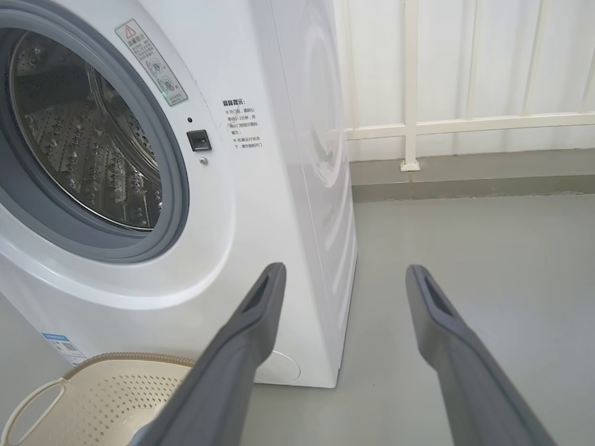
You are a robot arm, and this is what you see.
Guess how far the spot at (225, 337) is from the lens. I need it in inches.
approximately 2.8 in
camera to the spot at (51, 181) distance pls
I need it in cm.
approximately 52.0 cm
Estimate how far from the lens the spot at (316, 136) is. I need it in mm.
approximately 410 mm
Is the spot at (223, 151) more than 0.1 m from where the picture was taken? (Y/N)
Y
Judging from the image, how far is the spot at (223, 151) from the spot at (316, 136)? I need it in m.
approximately 0.136 m
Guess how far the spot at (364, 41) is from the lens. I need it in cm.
approximately 93.5 cm
